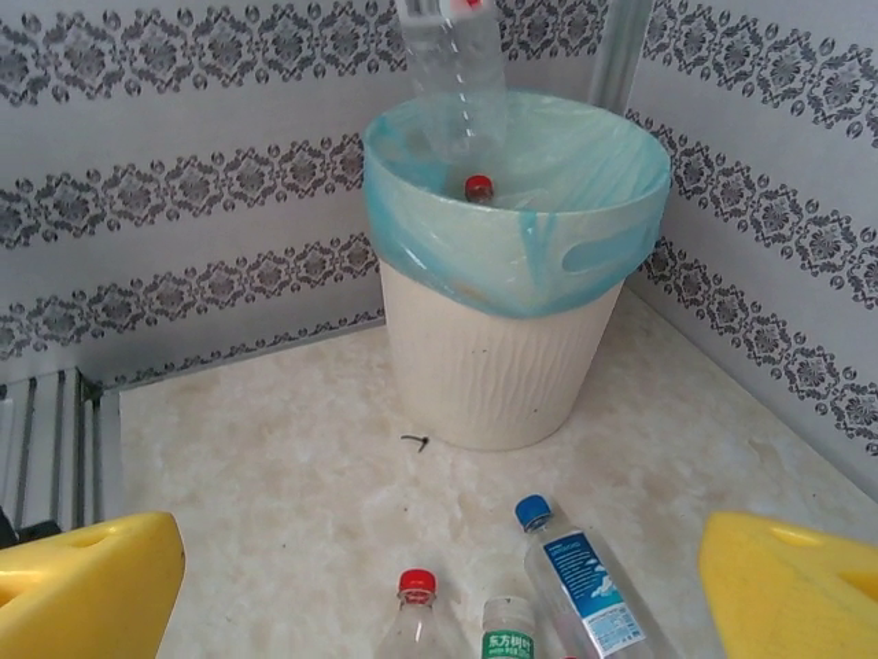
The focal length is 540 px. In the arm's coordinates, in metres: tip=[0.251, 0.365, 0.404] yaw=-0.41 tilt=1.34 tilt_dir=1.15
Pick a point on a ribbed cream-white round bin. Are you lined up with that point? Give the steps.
Ribbed cream-white round bin: pixel (491, 383)
Where the gripper would land if lowered straight down: below the picture
Gap right in the picture ≈ 0.060 m
Gap up in the picture ≈ 0.318 m
Picture right, in the arm's axes = (cos(yaw), sin(yaw)) = (cos(-0.41), sin(-0.41)) = (0.917, -0.399)
Picture up, in the arm's axes = (-sin(yaw), cos(yaw)) = (0.399, 0.917)
Move = gap right * picture right + gap up * picture up = 0.060 * (0.917, -0.399) + 0.318 * (0.399, 0.917) = (0.182, 0.268) m
Goal = tip + move = (0.251, 0.365) + (0.182, 0.268) = (0.433, 0.633) m
Distance to move = sqrt(0.182^2 + 0.268^2) = 0.324 m
Lined up (within 0.02 m)? 0.324 >= 0.02, so no
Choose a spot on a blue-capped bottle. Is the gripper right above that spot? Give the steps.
Blue-capped bottle: pixel (596, 625)
Where the gripper would land if lowered straight down: below the picture
Gap right in the picture ≈ 0.130 m
Gap up in the picture ≈ 0.124 m
Picture right, in the arm's axes = (cos(yaw), sin(yaw)) = (cos(-0.41), sin(-0.41)) = (0.917, -0.399)
Picture up, in the arm's axes = (-sin(yaw), cos(yaw)) = (0.399, 0.917)
Move = gap right * picture right + gap up * picture up = 0.130 * (0.917, -0.399) + 0.124 * (0.399, 0.917) = (0.169, 0.062) m
Goal = tip + move = (0.251, 0.365) + (0.169, 0.062) = (0.420, 0.427) m
Distance to move = sqrt(0.169^2 + 0.062^2) = 0.180 m
Lined up (within 0.02 m)? 0.180 >= 0.02, so no
